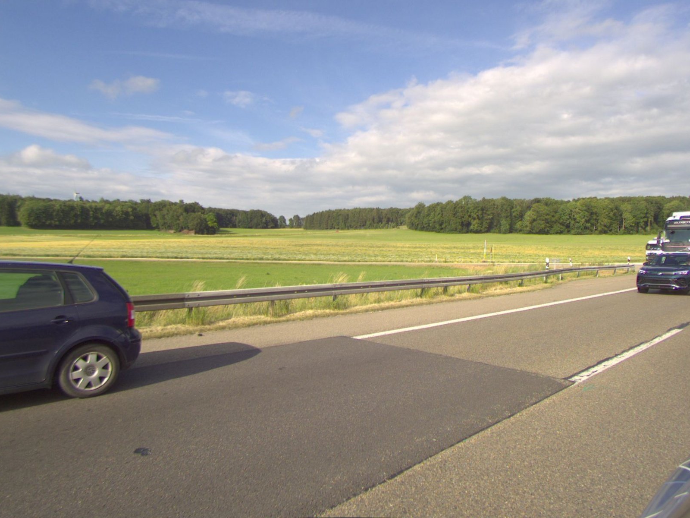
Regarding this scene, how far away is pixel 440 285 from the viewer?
50.3 ft

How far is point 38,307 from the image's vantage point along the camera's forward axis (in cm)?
432

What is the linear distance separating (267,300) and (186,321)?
1.96m

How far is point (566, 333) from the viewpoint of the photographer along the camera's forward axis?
8238mm

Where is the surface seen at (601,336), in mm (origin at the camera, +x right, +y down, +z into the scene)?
(4733, 1369, 7871)

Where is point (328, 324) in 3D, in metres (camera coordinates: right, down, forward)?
(-0.36, 1.36, 9.33)

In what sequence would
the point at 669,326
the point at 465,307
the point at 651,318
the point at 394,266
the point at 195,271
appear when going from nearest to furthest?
the point at 669,326, the point at 651,318, the point at 465,307, the point at 195,271, the point at 394,266

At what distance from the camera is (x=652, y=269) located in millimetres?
17075

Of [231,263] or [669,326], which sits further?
[231,263]

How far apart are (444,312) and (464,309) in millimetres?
864

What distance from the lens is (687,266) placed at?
53.7ft

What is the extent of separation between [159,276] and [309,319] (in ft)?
123

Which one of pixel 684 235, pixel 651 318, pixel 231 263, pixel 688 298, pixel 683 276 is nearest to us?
pixel 651 318

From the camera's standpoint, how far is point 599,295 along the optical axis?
1618cm

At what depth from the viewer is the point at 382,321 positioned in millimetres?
9794

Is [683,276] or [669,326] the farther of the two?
[683,276]

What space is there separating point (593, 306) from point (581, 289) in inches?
269

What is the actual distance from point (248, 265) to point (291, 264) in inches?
248

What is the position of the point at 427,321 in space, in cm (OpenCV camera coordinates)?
(192, 140, 998)

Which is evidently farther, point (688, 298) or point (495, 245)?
point (495, 245)

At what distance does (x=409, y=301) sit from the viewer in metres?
13.3

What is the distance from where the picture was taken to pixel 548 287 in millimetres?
19542

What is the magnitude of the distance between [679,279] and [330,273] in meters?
34.7
